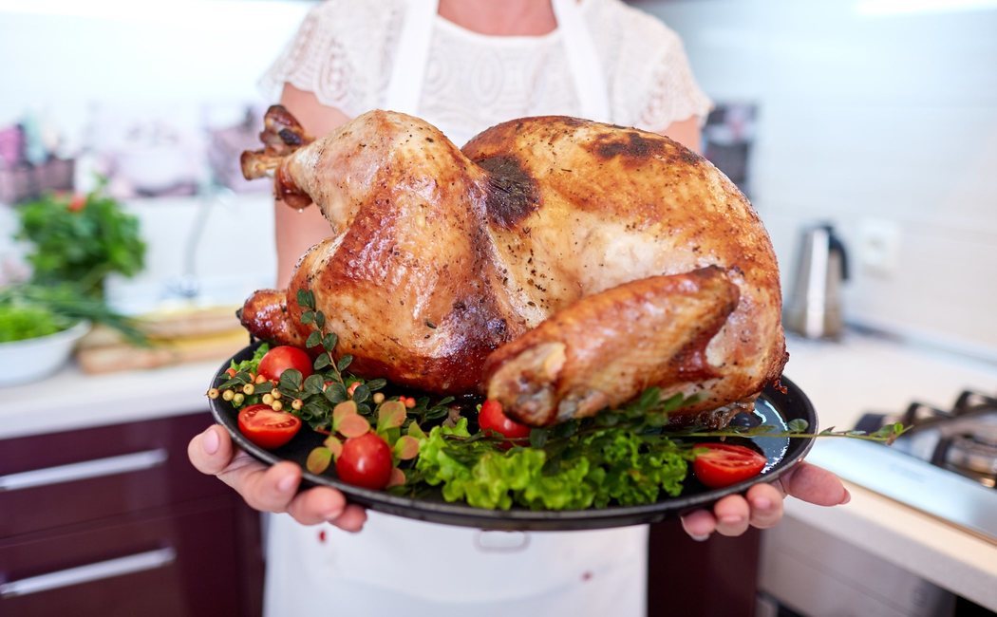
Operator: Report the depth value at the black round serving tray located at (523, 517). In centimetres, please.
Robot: I'd say 65.7 cm.
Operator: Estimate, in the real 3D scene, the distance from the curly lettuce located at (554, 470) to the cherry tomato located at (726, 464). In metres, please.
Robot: ~0.116 m
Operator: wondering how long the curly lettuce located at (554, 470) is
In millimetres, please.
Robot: 171 mm end to end.
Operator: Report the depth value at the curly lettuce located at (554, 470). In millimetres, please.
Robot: Its depth is about 690 mm.
